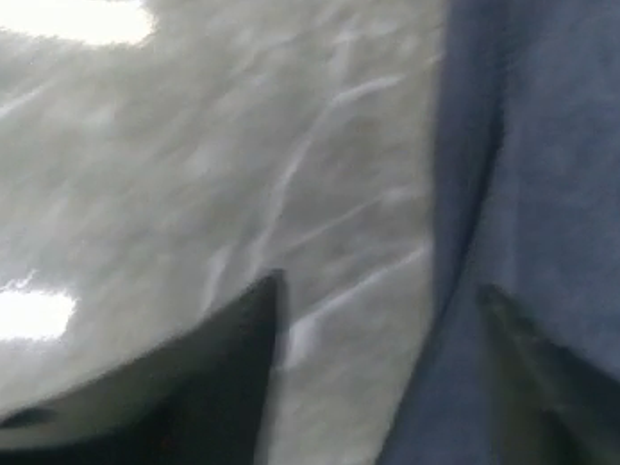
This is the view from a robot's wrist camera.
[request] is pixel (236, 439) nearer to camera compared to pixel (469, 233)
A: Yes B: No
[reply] A
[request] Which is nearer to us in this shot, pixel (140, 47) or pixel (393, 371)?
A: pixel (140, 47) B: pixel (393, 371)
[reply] A
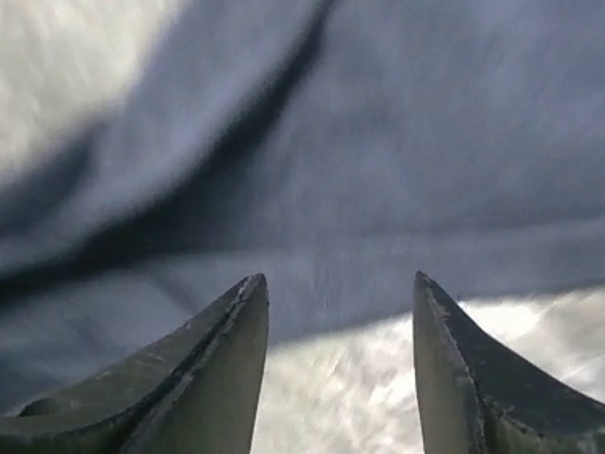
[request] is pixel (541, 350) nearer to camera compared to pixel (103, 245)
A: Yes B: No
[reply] A
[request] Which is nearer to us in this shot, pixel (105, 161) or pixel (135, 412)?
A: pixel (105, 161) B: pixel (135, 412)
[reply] B
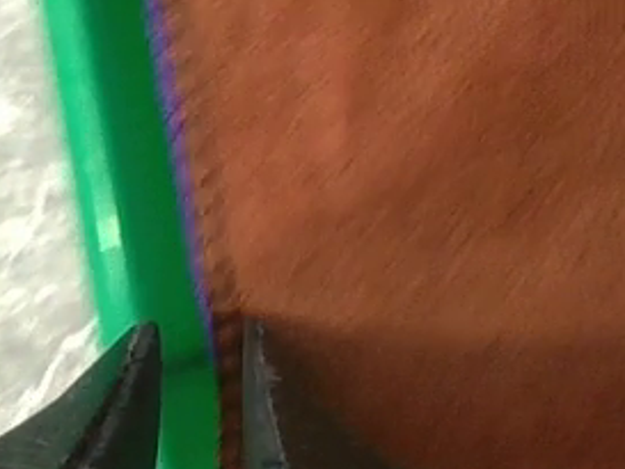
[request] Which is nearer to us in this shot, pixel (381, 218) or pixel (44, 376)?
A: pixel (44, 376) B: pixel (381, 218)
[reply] B
